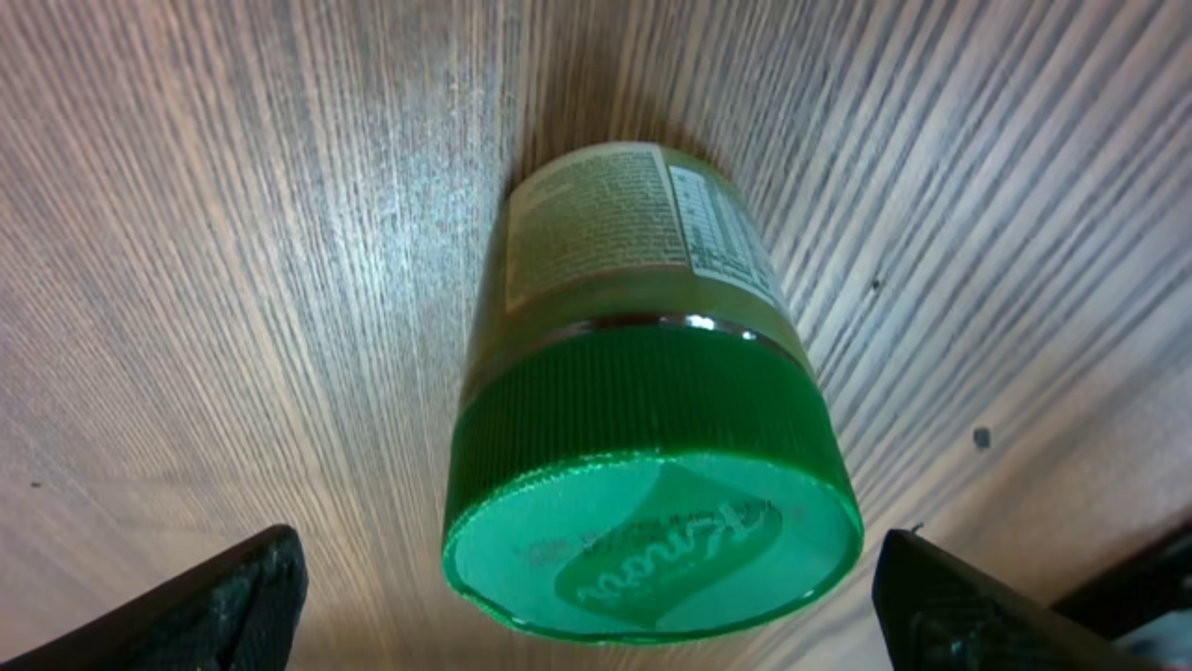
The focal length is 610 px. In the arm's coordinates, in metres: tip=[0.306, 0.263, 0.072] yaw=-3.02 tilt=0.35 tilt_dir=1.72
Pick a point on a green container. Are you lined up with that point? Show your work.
Green container: at (652, 520)
Where the gripper would land: (589, 555)
Gap right in the picture ≈ 0.010 m
Gap up in the picture ≈ 0.013 m
Picture right, in the arm's axes = (cos(yaw), sin(yaw)) = (cos(-3.02), sin(-3.02)) = (-0.993, -0.121)
Picture up, in the arm's axes = (-sin(yaw), cos(yaw)) = (0.121, -0.993)
Move = gap right × picture right + gap up × picture up = 0.010 × (-0.993, -0.121) + 0.013 × (0.121, -0.993) = (-0.008, -0.014) m
New position = tip + move = (0.306, 0.263) + (-0.008, -0.014) = (0.298, 0.249) m
Length of the move = √((-0.008)² + (-0.014)²) = 0.016 m
Lined up (within 0.02 m)? 0.016 < 0.02, so yes
